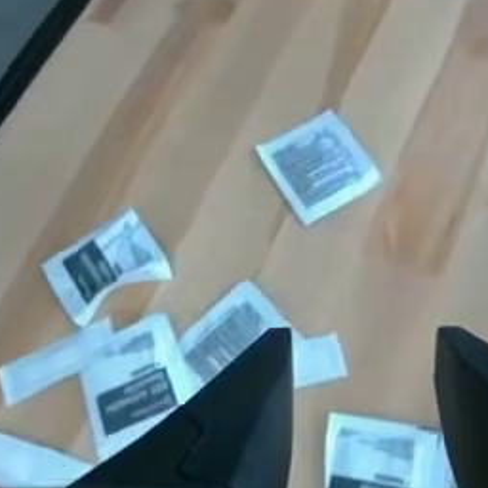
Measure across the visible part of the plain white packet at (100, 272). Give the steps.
Real span ≈ 5.8 cm
Edge pixels: (57, 298), (156, 240)
Span in the image = √((156 - 57)² + (298 - 240)²) = 115 px
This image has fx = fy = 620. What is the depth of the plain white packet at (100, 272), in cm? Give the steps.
Depth = focal length × real span / span in the image = 620 × 5.8 / 115 = 31.3 cm
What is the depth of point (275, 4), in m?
0.392
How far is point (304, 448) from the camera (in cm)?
28.1
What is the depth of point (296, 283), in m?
0.314
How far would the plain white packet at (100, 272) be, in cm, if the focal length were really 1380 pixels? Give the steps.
Depth = focal length × real span / span in the image = 1380 × 5.8 / 115 = 69.6 cm
